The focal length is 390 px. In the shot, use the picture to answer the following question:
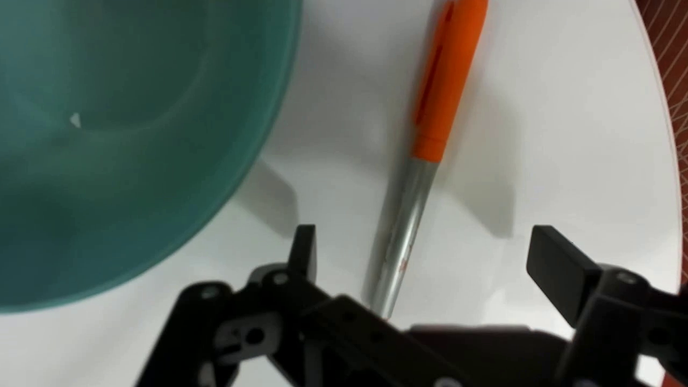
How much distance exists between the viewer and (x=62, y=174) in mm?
145

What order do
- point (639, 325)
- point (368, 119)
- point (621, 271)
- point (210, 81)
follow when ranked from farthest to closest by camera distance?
point (368, 119), point (210, 81), point (621, 271), point (639, 325)

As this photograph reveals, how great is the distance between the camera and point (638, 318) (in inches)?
3.57

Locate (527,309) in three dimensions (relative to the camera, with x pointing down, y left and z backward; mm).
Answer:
(56, -88, -194)

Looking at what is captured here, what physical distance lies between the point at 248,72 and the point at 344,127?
5.0cm

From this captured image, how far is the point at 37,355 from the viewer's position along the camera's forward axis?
0.19 meters

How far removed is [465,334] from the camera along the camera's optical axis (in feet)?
0.31

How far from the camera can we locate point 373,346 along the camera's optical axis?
8.2cm

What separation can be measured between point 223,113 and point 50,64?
0.07m

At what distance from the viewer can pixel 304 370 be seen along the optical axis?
100mm

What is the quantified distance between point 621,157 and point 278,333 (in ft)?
0.53

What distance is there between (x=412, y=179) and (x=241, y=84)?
79 millimetres

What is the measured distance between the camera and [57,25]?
0.14 metres

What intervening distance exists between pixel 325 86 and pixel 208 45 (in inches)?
1.82

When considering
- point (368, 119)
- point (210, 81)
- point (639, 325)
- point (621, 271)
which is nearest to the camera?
point (639, 325)

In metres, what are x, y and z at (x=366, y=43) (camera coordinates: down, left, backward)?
(-0.060, -0.008, -0.157)

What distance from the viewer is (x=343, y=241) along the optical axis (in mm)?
180

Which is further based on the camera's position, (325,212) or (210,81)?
(325,212)

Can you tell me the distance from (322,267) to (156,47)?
0.11 m

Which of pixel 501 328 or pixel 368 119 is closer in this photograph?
pixel 501 328

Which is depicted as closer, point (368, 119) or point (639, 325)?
point (639, 325)

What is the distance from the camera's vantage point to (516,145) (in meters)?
0.17

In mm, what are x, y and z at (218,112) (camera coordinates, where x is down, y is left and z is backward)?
(-29, 45, -136)
